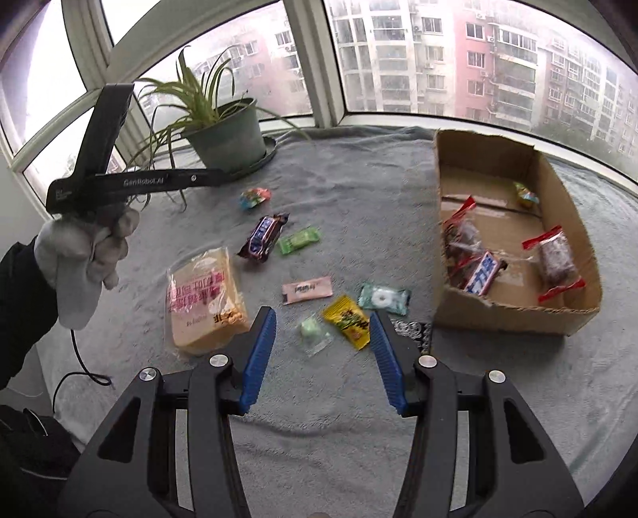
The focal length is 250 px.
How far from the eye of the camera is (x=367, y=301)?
22.1 centimetres

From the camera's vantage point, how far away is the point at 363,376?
7.04 inches

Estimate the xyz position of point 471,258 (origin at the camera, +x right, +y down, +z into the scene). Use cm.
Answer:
(13.3, 0.5, 18.8)

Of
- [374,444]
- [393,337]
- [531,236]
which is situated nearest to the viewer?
[393,337]

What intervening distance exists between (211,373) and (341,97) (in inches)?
20.20

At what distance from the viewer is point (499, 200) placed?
25.6cm

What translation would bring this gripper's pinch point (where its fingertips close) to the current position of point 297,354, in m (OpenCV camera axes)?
(-0.021, 0.054, 0.073)

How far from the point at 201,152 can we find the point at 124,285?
0.874 ft

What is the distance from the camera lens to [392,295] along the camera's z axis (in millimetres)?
216

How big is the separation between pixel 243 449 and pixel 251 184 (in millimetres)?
372

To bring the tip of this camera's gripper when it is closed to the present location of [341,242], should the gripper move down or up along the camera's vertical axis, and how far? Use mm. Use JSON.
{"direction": "up", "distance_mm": 47}

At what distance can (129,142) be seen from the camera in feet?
2.053

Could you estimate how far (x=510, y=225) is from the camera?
0.230m

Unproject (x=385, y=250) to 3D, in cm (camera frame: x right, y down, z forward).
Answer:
(6.9, -0.1, 25.3)

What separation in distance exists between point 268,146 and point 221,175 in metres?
0.284

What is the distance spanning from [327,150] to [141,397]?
1.417 ft

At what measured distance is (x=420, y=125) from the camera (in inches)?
15.52

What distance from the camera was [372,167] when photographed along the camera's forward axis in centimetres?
35.3

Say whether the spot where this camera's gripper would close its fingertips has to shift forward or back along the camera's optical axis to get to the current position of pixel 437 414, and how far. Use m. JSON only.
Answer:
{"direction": "back", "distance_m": 0.077}

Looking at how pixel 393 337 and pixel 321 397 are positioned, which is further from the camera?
pixel 321 397

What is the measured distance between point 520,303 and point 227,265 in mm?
303

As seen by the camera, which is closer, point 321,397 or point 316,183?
point 321,397

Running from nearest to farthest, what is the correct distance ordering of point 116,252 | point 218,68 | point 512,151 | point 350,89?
point 116,252 < point 512,151 < point 218,68 < point 350,89

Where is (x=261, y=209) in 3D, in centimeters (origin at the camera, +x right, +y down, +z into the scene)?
(-8.3, -6.0, 34.0)

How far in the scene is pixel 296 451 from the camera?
5.76 inches

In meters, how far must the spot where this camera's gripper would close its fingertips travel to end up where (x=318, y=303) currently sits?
0.103
